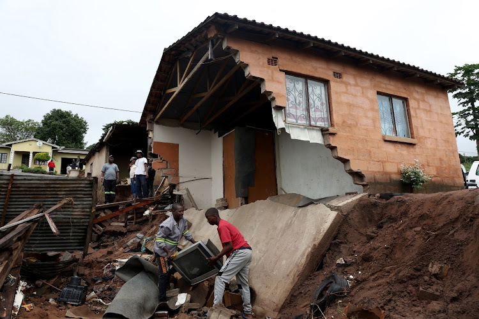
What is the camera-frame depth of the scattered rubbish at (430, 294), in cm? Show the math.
Opposite edges: (418, 292), (440, 296)
Actual span parallel to the image plane: about 25.6 cm
Span in pixels = sqrt((440 - 418)^2 + (296 - 292)^2) = 22 px
Focal length: about 320 px
Depth = focal length * actual span / span in pixels = 320 * 25.6 / 22 = 372.4 cm
